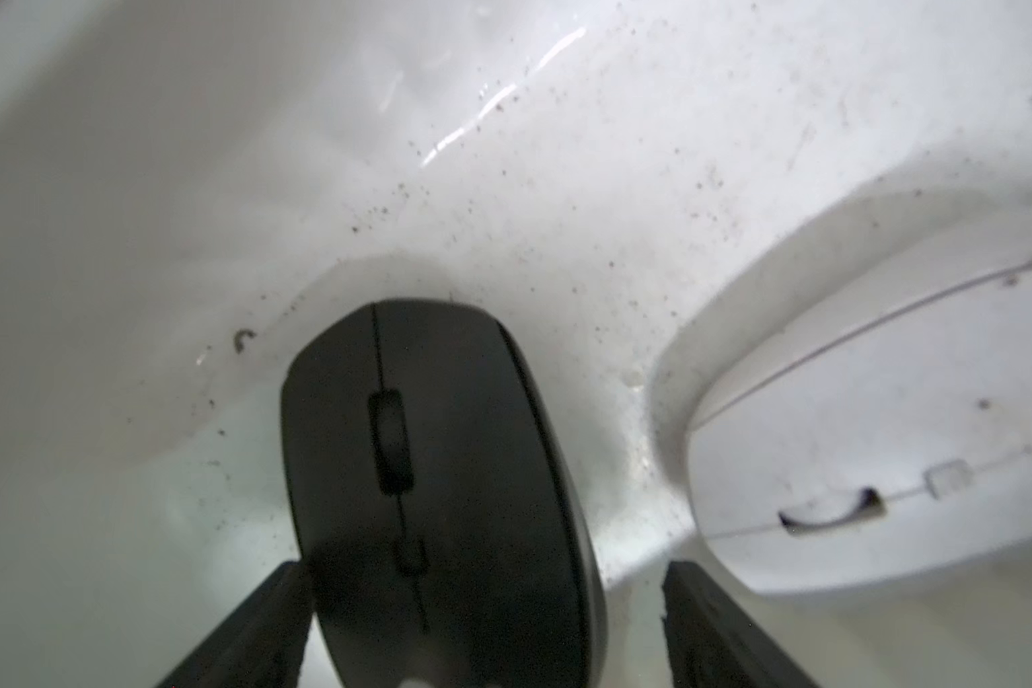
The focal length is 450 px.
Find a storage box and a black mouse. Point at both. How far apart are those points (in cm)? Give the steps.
Storage box: at (497, 111), depth ≈ 9.1 cm
Black mouse: at (434, 515), depth ≈ 8.6 cm
Gap in the image plane ≈ 7.5 cm
Depth gap = 9.1 - 8.6 = 0.5 cm
Straight-line distance = sqrt(gap in the image plane^2 + depth gap^2) = sqrt(7.5^2 + 0.5^2) = 7.5 cm
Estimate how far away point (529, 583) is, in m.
0.08
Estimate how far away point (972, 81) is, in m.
0.09
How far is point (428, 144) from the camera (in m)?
0.09
